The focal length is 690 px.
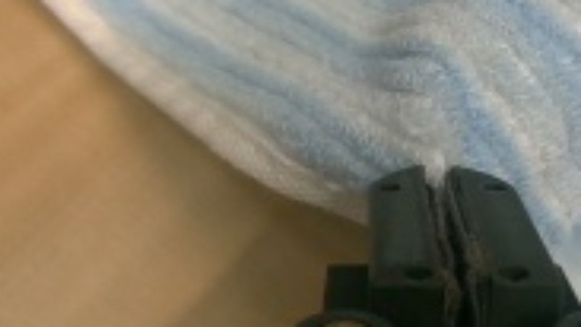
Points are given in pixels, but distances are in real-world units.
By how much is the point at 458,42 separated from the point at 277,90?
0.041 m

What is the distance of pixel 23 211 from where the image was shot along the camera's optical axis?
0.160 m

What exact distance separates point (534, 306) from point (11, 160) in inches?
5.01

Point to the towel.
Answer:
(414,1)

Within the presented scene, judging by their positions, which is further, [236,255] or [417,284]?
[236,255]

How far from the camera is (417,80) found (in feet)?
0.423

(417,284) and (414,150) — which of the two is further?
(414,150)

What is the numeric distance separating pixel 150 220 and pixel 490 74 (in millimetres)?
79

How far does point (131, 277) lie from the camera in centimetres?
15.3

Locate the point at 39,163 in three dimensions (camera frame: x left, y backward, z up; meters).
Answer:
(0.056, -0.163, 0.000)

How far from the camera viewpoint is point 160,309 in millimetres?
150

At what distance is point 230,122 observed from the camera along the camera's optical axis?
15.5 centimetres

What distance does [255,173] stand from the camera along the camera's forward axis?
149mm

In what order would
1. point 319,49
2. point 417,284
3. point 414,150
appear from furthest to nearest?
point 319,49 → point 414,150 → point 417,284

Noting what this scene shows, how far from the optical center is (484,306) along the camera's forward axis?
0.258 feet

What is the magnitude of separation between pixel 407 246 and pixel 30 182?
104 millimetres

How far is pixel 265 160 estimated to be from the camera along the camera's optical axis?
0.482ft

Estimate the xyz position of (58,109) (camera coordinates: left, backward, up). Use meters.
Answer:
(0.053, -0.167, 0.012)
